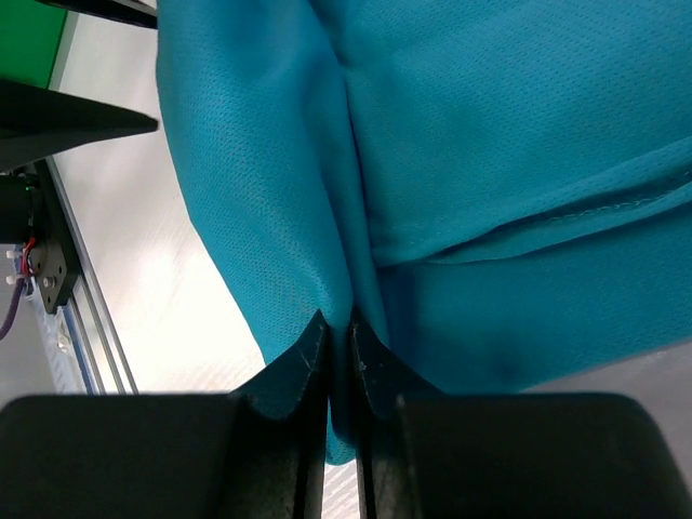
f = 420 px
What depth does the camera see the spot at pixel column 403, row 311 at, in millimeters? Approximately 150 millimeters.
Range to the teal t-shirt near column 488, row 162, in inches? Approximately 5.2 inches.
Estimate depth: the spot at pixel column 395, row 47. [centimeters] Approximately 15.2 centimeters.
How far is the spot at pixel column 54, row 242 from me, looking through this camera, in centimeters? Approximately 35.6 centimeters.
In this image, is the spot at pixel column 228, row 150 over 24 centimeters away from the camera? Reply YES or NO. NO.
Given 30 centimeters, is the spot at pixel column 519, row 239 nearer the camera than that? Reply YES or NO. YES.
